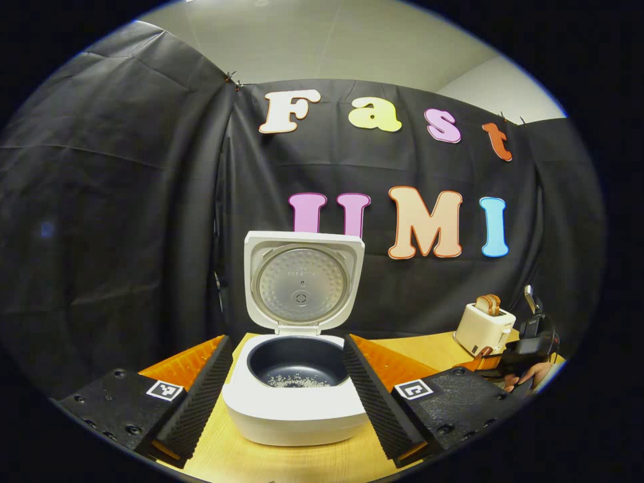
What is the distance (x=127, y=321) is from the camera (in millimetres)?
340

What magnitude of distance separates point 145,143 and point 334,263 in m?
0.62

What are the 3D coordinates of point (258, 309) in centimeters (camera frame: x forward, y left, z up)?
(40.6, 12.7, -16.0)

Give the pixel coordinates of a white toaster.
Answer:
(484, 327)

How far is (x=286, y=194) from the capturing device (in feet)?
2.81

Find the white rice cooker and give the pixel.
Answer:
[294, 402]

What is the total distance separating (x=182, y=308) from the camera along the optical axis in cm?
58.0

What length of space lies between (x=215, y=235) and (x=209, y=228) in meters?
0.06

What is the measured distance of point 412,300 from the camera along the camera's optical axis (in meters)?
0.81

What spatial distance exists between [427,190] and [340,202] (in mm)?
382

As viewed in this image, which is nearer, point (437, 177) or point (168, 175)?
point (168, 175)

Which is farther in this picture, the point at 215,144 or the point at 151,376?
the point at 215,144

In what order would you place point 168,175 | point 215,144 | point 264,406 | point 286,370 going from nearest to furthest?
1. point 264,406
2. point 286,370
3. point 168,175
4. point 215,144

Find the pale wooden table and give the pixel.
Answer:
[261,463]

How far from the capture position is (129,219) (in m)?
0.37

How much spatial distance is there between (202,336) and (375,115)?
4.226ft

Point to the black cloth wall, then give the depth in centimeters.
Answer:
(127, 201), 36.1 centimeters

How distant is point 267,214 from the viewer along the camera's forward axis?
84.5 cm

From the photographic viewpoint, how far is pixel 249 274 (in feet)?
1.28

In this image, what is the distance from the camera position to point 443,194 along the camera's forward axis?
79.2cm

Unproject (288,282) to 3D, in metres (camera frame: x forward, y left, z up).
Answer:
(0.402, 0.063, -0.090)
